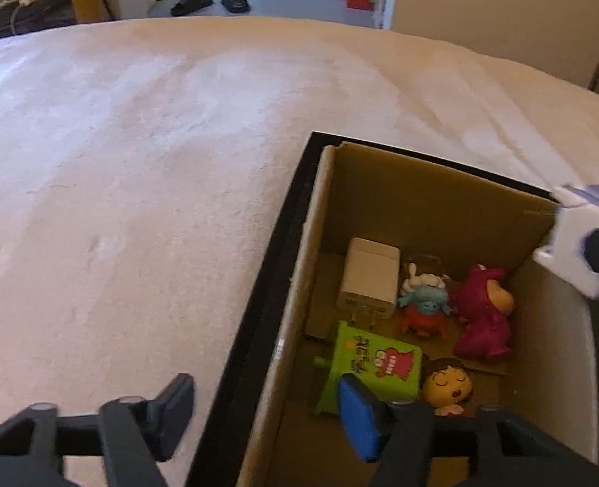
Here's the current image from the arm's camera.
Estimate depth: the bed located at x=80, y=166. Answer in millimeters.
378 millimeters, roughly.
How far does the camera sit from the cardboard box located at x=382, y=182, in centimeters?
Close to 24.3 centimeters.
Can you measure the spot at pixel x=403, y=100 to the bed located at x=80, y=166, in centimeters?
Somewhere around 38.3 centimeters.
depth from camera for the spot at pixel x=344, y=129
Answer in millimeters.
About 426 millimeters from the camera.
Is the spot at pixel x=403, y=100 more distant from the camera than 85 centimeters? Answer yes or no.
No
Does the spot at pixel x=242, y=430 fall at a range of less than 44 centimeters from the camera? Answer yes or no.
Yes
